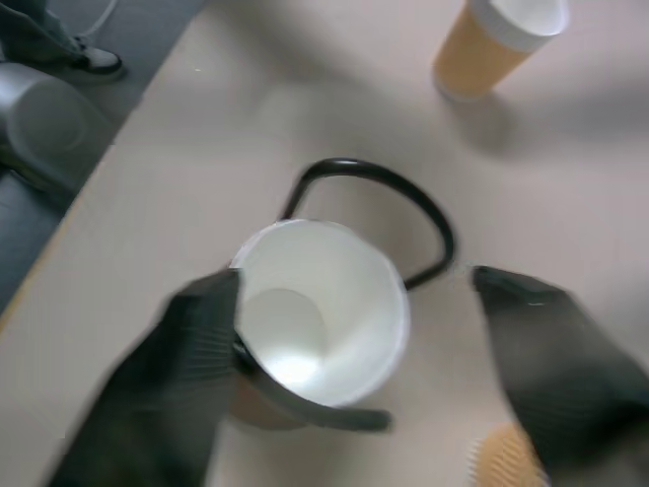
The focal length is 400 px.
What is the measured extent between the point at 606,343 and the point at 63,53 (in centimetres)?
125.6

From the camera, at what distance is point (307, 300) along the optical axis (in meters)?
0.227

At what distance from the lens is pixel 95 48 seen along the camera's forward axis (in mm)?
1062

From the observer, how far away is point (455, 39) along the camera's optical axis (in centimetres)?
30.4

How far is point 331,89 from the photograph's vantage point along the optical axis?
30.9cm

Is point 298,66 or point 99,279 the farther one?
point 298,66

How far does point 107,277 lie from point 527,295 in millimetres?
215

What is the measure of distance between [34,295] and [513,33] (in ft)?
1.115

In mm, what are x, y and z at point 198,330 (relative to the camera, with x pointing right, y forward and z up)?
(-21, 70, -15)

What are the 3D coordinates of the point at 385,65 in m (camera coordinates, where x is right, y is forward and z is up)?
(0.056, 0.334, 0.149)

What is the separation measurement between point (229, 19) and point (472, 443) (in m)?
0.338

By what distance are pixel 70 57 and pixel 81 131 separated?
2.639ft

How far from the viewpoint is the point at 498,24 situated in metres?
0.272

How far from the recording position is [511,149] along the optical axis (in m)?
0.339

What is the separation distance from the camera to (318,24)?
328mm

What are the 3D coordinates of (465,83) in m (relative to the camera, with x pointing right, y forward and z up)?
(0.119, 0.323, 0.130)

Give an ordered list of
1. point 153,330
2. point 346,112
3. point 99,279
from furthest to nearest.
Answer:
point 346,112, point 99,279, point 153,330

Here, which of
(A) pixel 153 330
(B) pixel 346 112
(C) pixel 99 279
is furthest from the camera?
(B) pixel 346 112

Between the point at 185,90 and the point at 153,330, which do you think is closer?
the point at 153,330

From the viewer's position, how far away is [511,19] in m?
0.268

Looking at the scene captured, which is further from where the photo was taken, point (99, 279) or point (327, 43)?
point (327, 43)

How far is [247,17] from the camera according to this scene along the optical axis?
0.311 meters

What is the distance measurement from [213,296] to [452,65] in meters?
0.310
